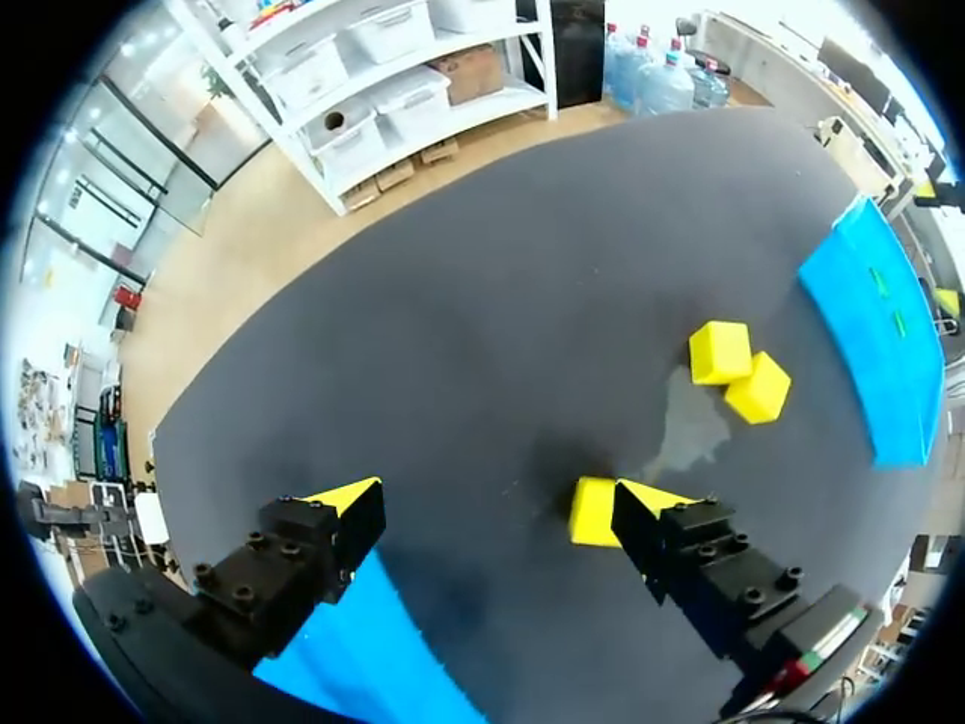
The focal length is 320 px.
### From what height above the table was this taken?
The camera is at 18.8cm.

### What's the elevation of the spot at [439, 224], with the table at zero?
Its height is 0.0cm.

